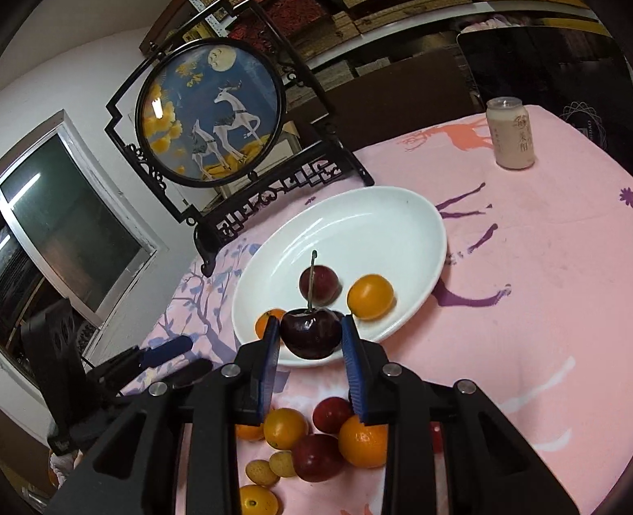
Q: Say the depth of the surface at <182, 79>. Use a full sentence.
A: The surface at <182, 79> is at a depth of 32.9 centimetres.
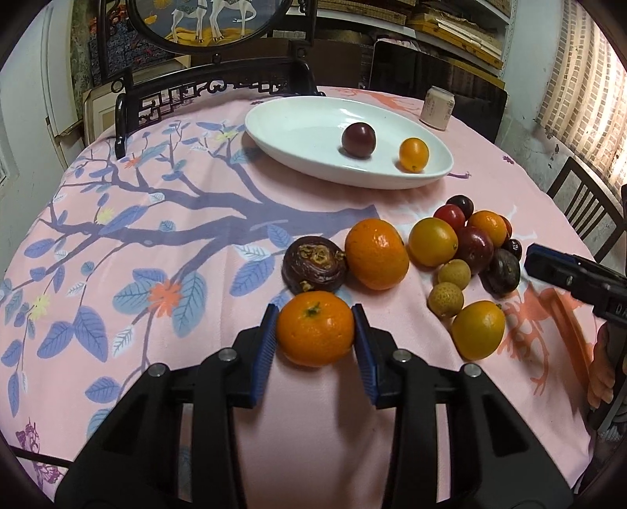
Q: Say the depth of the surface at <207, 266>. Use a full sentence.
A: The surface at <207, 266> is at a depth of 14.8 centimetres.
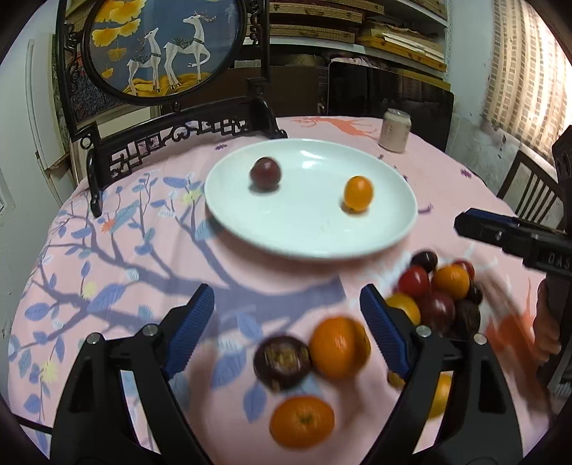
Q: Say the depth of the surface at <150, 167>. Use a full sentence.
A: The surface at <150, 167> is at a depth of 33.6 centimetres.
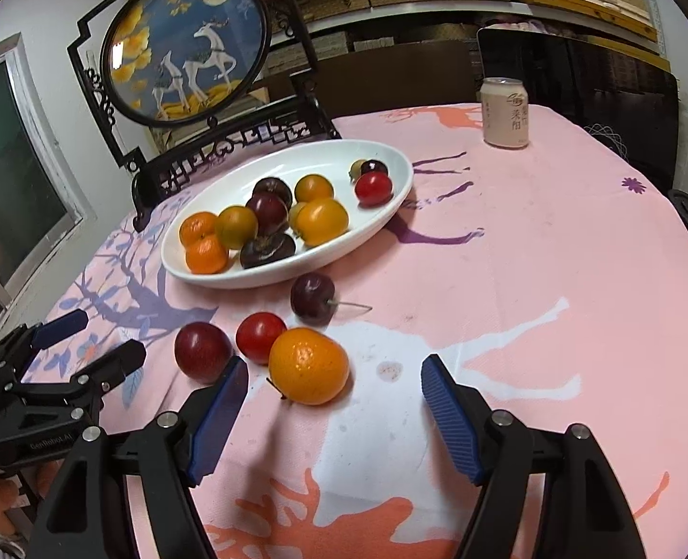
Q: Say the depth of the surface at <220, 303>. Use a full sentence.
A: The surface at <220, 303> is at a depth of 21.9 centimetres.
